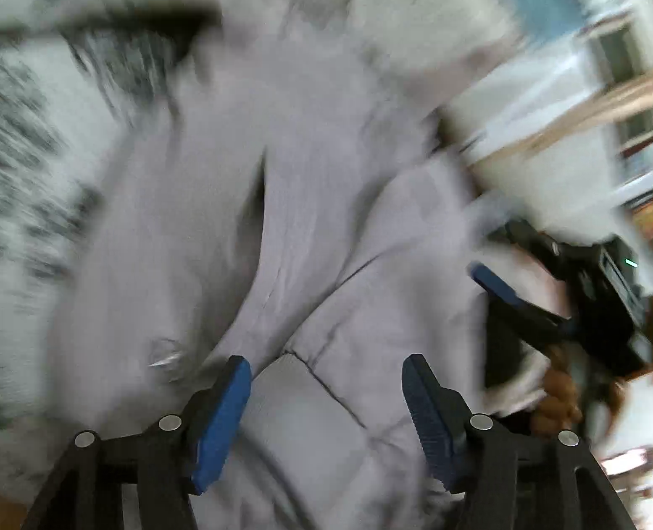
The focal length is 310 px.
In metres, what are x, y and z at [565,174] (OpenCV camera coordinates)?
(1.829, -0.712, 1.805)

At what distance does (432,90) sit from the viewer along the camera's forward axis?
1.129m

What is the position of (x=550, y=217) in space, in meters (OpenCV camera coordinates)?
(1.838, -0.409, 2.074)

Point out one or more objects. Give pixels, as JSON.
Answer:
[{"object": "black-and-white patterned fabric", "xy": [31, 132]}, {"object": "pale lilac-grey jacket", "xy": [313, 229]}]

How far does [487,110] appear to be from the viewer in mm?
1733

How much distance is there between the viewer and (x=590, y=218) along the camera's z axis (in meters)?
1.942

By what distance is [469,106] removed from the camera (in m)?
1.752

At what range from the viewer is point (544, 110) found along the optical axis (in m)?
1.590

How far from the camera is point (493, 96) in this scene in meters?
1.650

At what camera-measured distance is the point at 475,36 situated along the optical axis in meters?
0.903

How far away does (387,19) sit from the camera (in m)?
0.926
